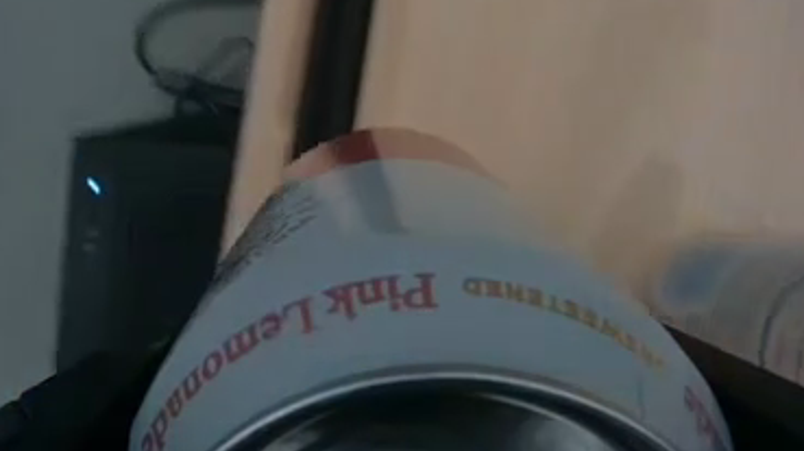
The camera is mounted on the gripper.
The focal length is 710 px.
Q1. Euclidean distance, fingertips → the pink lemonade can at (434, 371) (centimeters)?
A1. 5.2 cm.

